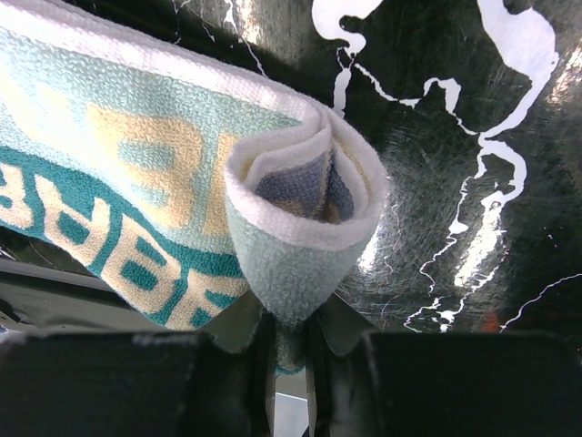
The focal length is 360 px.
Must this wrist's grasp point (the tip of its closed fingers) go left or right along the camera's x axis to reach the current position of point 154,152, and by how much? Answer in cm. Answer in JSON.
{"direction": "left", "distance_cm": 4.4}

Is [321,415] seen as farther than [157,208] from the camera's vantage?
No

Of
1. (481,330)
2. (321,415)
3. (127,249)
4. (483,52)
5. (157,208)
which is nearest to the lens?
(321,415)

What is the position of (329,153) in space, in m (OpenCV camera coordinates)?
(0.009, -0.018, 0.095)

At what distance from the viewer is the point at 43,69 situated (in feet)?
0.335

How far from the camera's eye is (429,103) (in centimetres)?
10.7

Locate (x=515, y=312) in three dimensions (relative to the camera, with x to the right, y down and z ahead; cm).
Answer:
(10.9, 4.5, 17.5)

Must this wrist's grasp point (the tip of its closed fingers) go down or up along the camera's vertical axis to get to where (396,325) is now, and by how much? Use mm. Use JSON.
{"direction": "down", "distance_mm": 42}

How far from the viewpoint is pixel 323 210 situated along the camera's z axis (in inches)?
4.13

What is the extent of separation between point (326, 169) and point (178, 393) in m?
0.074

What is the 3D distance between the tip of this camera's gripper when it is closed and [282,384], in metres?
0.221

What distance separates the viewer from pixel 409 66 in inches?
3.94

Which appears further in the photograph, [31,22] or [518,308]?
[518,308]

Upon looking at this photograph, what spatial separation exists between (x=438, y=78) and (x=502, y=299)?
4.66 inches

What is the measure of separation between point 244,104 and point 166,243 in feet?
0.230

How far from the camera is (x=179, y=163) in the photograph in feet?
0.386

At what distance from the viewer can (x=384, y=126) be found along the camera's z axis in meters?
0.116

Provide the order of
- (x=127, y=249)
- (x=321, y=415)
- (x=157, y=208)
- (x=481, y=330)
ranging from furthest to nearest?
(x=481, y=330), (x=127, y=249), (x=157, y=208), (x=321, y=415)

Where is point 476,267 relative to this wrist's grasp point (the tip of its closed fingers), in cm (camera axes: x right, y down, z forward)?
(8.2, 0.0, 0.7)

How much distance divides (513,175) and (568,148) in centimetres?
1.6

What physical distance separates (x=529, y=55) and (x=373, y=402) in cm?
9.9

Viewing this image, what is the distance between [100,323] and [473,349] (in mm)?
359

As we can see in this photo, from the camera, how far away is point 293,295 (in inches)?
3.45

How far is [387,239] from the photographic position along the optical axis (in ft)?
0.512

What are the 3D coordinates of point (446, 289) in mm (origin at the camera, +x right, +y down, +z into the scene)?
(74, 32, 173)

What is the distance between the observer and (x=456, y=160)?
0.119m

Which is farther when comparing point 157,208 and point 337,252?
point 157,208
